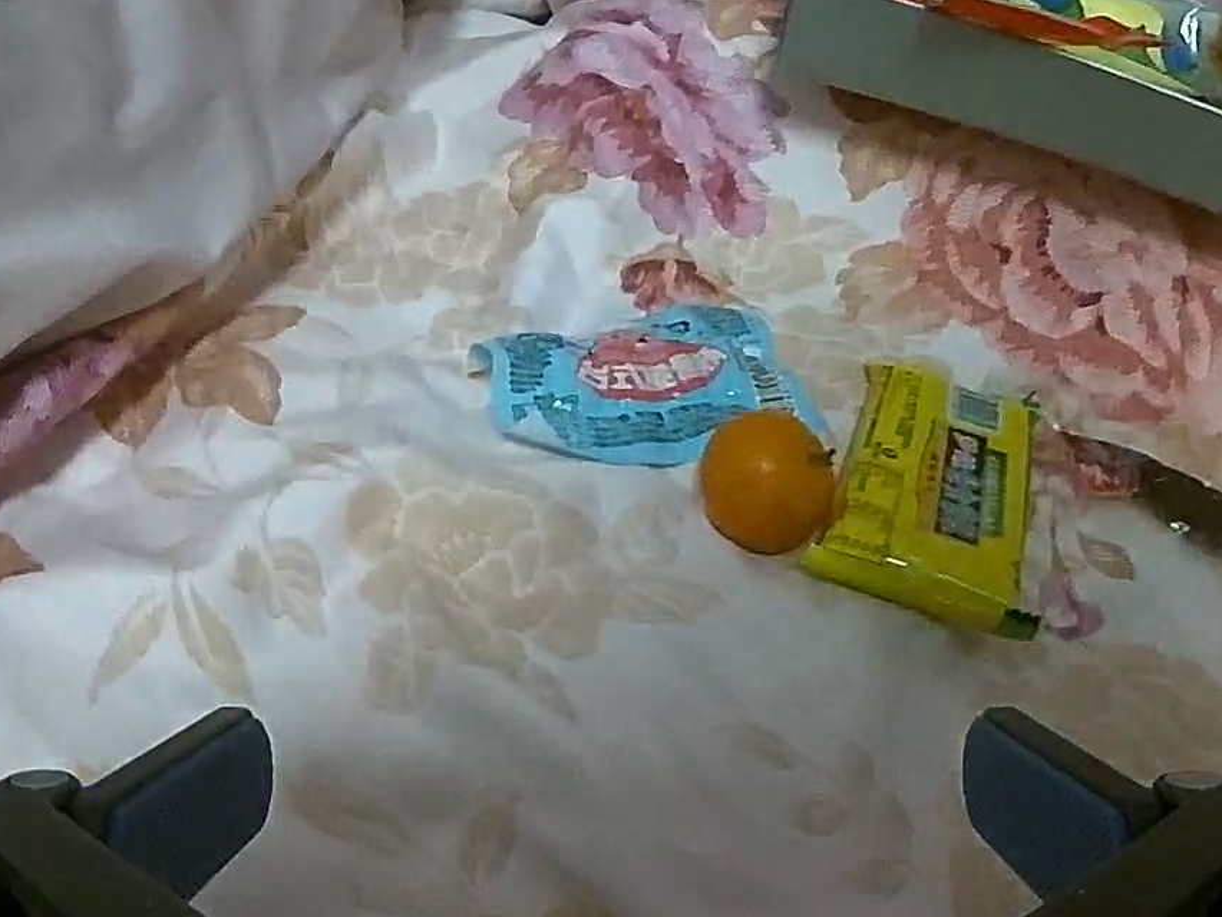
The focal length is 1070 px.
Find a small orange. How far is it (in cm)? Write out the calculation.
Location: (765, 480)
Edge pixels: (715, 429), (816, 537)
Size in the image = sqrt((816 - 715)^2 + (537 - 429)^2) = 148 px
Physical size ≈ 3.7 cm
Distance from the camera = focal length * physical size / size in the image = 1070 * 3.7 / 148 = 26.8 cm
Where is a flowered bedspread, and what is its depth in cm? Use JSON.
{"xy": [463, 620], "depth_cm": 23.1}
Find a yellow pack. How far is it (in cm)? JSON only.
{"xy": [937, 498], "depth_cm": 27.2}
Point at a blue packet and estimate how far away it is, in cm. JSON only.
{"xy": [628, 391], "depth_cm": 29.3}
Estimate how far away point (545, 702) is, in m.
0.219
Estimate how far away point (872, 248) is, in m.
0.376
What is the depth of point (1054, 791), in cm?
10.8
